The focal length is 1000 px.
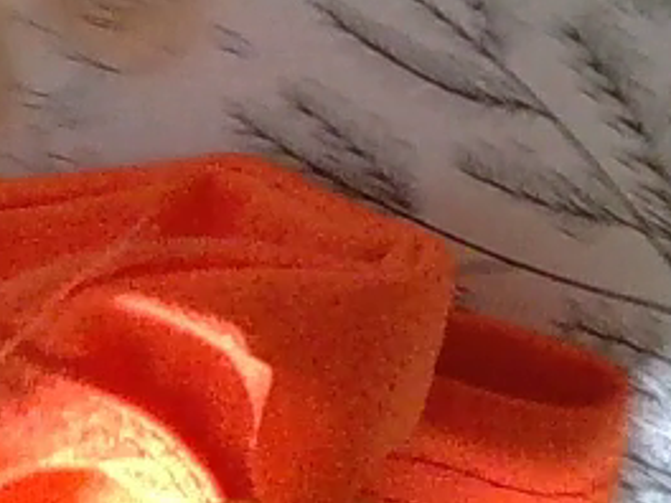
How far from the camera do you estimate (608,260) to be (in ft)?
0.330

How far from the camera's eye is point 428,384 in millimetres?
101

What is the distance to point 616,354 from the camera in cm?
10.5

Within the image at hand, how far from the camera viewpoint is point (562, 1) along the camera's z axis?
9.1 centimetres

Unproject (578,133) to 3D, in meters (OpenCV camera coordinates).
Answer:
(0.023, -0.011, 0.096)

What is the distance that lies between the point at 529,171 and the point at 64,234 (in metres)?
0.063

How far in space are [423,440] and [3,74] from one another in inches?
3.04

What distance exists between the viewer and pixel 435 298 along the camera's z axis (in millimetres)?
101

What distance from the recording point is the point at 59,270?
0.118 m

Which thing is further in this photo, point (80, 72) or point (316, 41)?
point (80, 72)

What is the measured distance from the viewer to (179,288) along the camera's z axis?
0.106m

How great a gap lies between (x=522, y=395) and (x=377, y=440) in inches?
0.97

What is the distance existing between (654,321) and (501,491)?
0.025m

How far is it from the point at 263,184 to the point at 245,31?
18 mm

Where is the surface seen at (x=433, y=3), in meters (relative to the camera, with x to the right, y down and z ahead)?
(0.010, -0.025, 0.097)

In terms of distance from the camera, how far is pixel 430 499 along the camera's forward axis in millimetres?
111

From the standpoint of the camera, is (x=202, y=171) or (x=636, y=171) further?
(x=202, y=171)

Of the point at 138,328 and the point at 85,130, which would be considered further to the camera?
the point at 85,130

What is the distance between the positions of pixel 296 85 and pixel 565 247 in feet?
0.112

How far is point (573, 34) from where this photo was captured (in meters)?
0.092

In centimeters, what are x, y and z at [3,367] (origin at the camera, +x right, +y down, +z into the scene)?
(-4.0, 1.4, 11.9)
